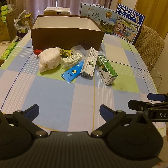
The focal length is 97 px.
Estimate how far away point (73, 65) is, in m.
0.381
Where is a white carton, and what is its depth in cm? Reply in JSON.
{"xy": [89, 63], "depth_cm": 34.9}
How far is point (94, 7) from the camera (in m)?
0.493
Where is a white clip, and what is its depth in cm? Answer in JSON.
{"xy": [72, 59], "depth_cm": 35.6}
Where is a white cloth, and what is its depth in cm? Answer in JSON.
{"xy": [49, 60], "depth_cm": 31.3}
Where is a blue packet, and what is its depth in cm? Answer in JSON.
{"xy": [72, 73], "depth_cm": 36.1}
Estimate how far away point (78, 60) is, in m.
0.375
